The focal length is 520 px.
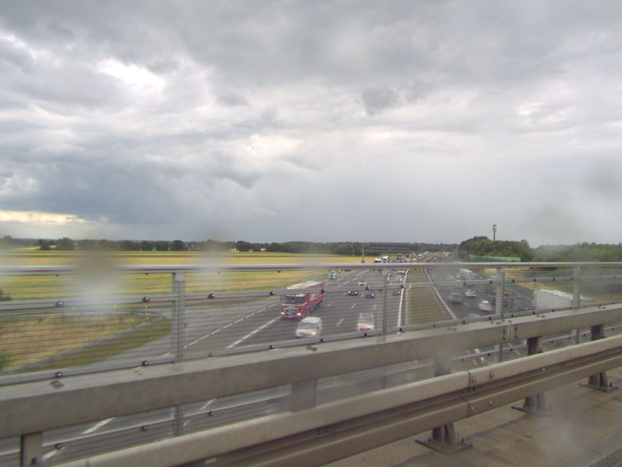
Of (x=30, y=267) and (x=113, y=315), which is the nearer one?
(x=30, y=267)

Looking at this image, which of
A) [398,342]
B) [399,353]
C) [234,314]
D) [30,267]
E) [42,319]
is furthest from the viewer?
[42,319]

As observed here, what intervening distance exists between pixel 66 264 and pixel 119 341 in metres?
49.6

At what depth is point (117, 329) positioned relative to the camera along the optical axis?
57546mm

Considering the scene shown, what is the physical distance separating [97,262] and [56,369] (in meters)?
38.7

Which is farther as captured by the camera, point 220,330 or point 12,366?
point 220,330

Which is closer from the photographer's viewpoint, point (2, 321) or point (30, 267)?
point (30, 267)

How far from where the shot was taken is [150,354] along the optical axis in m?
41.3

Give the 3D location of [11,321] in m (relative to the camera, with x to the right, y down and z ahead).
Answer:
(-34.70, 9.88, 61.60)

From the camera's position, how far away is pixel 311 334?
48.2m

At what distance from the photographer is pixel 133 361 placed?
128 feet

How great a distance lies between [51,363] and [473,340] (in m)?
36.7

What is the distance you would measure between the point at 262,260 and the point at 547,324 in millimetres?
2583

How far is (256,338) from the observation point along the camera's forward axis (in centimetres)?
4980

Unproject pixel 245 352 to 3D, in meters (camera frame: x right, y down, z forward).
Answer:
(-5.48, 9.63, 43.37)

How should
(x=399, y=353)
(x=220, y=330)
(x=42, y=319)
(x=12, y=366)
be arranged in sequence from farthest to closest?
1. (x=42, y=319)
2. (x=220, y=330)
3. (x=399, y=353)
4. (x=12, y=366)

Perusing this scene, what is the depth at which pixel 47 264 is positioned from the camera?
9.83ft

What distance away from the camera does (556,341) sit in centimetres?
672

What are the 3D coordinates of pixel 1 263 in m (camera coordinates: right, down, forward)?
(-1.67, 0.16, 2.88)

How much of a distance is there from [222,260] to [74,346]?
4744 centimetres

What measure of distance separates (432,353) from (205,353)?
728 inches

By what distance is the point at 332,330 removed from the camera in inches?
2202

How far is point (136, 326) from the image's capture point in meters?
55.6
